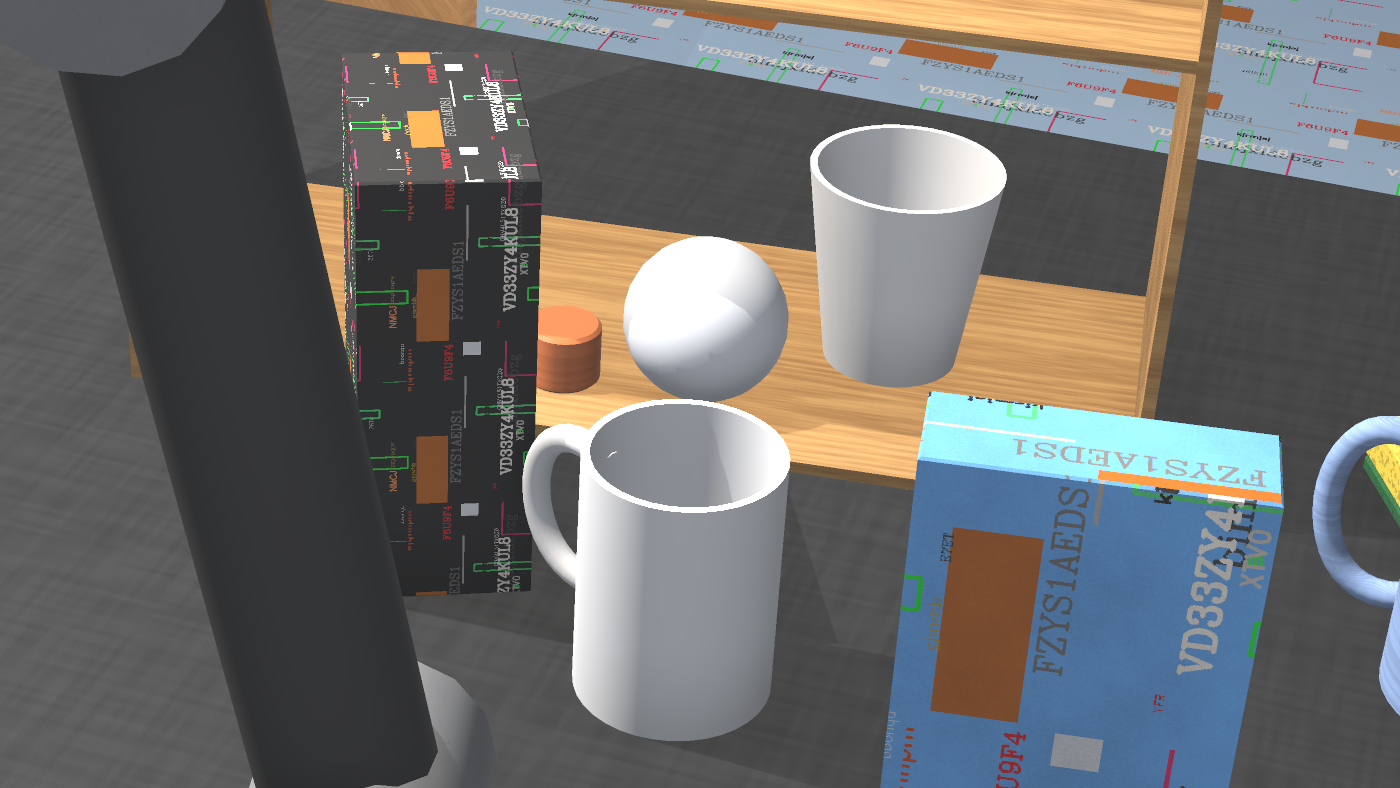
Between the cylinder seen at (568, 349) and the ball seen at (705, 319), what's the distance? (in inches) 2.5
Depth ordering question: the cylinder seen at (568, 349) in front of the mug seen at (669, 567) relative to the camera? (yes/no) no
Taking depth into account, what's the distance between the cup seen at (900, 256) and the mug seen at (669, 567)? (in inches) 9.5
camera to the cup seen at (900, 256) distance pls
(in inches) 43.5
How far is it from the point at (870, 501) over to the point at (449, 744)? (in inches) 14.5
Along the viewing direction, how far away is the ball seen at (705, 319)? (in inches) 42.7
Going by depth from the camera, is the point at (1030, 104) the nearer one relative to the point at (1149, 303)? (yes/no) no
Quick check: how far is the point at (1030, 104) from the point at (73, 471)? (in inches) 99.3
